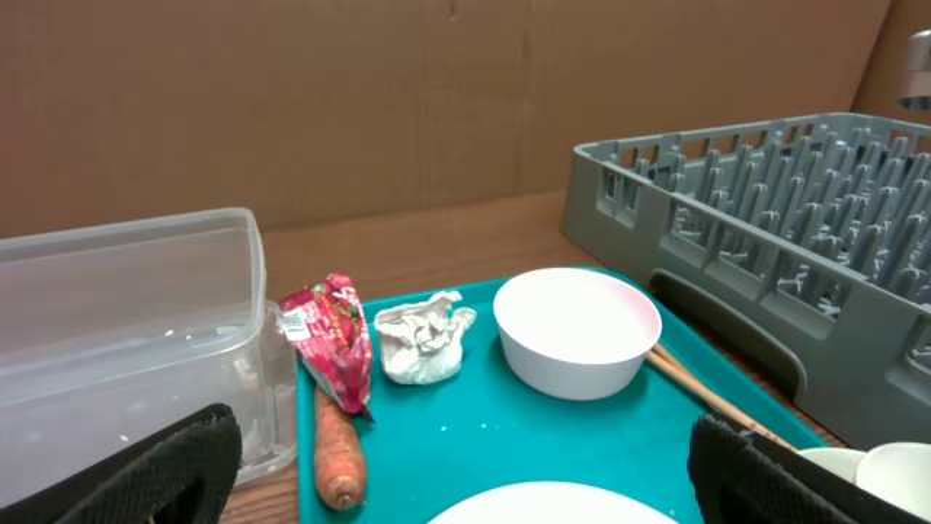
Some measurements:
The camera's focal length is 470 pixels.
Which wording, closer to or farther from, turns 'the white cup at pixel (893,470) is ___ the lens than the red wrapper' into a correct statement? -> Closer to.
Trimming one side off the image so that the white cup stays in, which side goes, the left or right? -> Left.
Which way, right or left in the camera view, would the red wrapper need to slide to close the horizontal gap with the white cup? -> Right.
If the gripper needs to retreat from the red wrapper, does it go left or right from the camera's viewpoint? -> Right.
